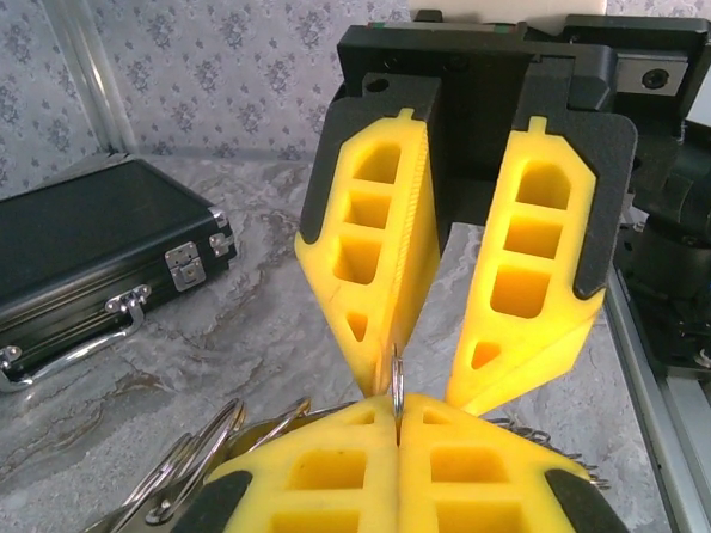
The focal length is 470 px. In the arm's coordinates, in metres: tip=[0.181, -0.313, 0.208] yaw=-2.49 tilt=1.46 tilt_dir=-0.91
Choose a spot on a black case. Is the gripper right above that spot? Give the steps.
Black case: at (99, 234)
Spot straight below the gripper: below the picture
Offset right in the picture ≈ -0.255 m
Offset up in the picture ≈ 0.275 m
Picture right, in the arm's axes = (cos(yaw), sin(yaw)) = (cos(-2.49), sin(-2.49)) = (-0.795, -0.606)
Picture up, in the arm's axes = (-sin(yaw), cos(yaw)) = (0.606, -0.795)
Move = offset right × picture right + offset up × picture up = -0.255 × (-0.795, -0.606) + 0.275 × (0.606, -0.795) = (0.369, -0.064) m
New position = tip + move = (0.181, -0.313) + (0.369, -0.064) = (0.550, -0.377) m
Distance to move = √(0.369² + (-0.064)²) = 0.375 m
Lined up (within 0.02 m)? 0.375 ≥ 0.02, so no
